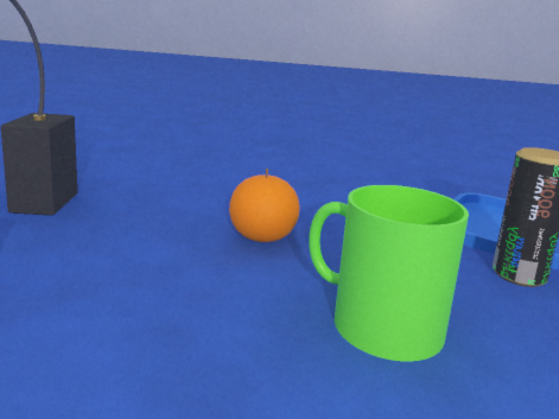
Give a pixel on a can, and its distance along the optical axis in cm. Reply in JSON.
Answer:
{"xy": [533, 215], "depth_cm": 49.5}

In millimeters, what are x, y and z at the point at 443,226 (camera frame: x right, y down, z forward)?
(115, 11, 359)

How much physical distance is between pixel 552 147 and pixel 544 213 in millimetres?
795

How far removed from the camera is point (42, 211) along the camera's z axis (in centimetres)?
59.6

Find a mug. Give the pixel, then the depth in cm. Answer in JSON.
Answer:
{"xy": [394, 268], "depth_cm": 37.1}

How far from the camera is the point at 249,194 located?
539 millimetres

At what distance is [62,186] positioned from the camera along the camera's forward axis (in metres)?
0.61

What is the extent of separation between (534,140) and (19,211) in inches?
45.31

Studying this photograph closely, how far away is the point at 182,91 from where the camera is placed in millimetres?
1606

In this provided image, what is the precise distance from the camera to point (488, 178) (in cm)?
89.1

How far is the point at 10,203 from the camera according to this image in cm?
59.1

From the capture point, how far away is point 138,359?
1.223 feet

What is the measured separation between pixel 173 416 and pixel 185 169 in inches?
21.03

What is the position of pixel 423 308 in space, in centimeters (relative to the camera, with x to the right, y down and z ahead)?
(10.5, 7.1, 38.1)

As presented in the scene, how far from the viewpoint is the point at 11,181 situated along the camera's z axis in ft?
1.91
